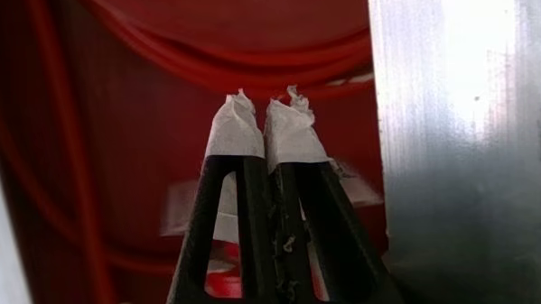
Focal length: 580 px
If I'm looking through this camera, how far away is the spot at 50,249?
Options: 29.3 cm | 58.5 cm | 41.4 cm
58.5 cm
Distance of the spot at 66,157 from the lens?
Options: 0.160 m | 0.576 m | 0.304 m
0.576 m
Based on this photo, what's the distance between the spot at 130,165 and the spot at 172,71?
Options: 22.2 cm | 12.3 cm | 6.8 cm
12.3 cm
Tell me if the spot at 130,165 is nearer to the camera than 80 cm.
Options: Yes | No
Yes
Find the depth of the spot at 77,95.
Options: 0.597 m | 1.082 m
0.597 m
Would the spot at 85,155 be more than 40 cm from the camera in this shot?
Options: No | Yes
Yes
